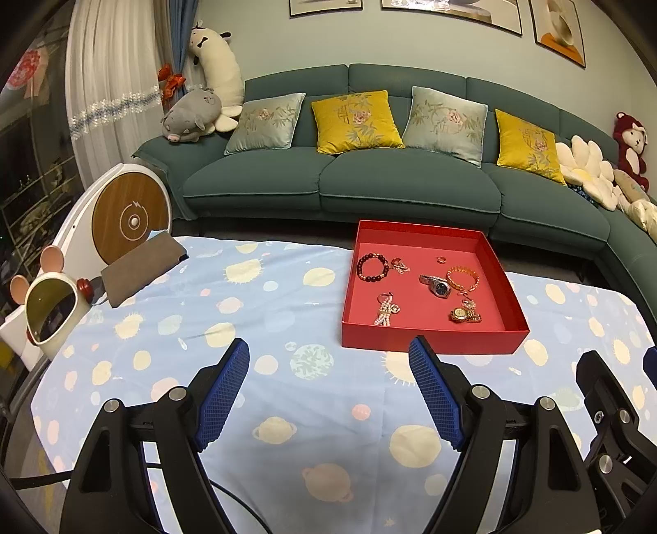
What's the z-distance of the charm at 385,309 from the camera? Roughly is fine.
It's 13 inches away.
If I'm looking through this camera, how far away is the point at 439,287? Roughly is fine.
The camera is 14 inches from the point at 439,287.
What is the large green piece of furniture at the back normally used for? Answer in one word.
Sitting
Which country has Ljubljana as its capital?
Slovenia
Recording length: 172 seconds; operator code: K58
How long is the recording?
The recording is 172 seconds long.
Camera distance of the spot at 336,109? Roughly is fine.
About 43 inches.
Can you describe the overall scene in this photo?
A robot with black grippers faces a table covered by a light blue cloth printed with planets, and a red tray of jewellery and watches sits on it. Behind the table is a long curved green sofa with cushions and stuffed toys. Framed pictures hang on the wall and curtains hang at the left.
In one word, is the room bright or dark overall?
Bright
From the camera's point of view, is the spot at 425,204 more than 10 inches away? (yes/no)
Yes.
